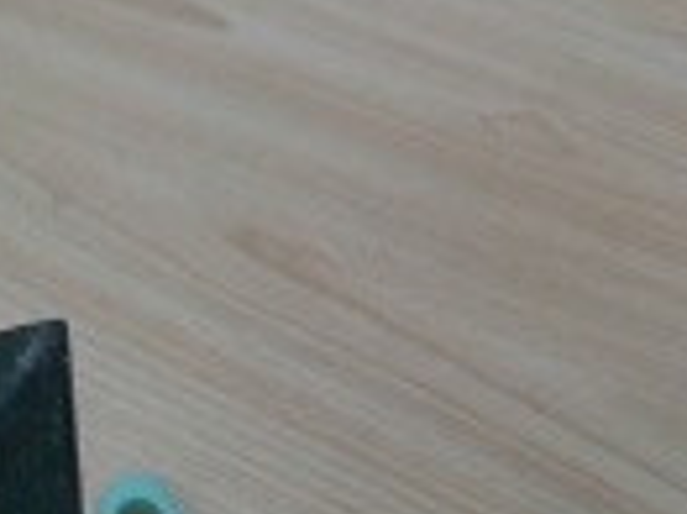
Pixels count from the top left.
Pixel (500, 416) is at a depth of 0.20 metres.
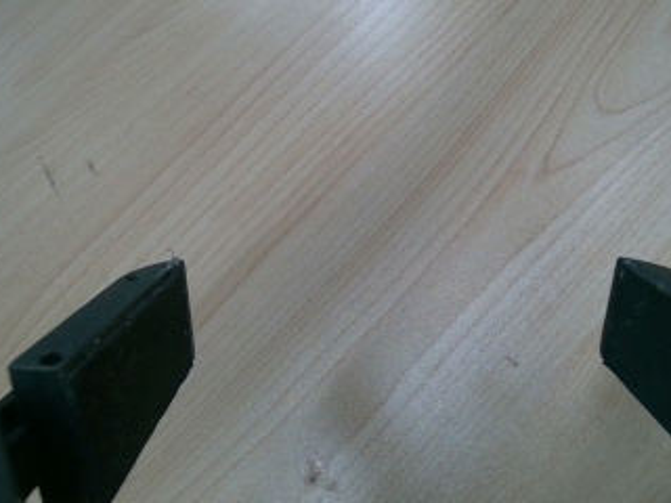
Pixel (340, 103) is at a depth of 0.19 metres.
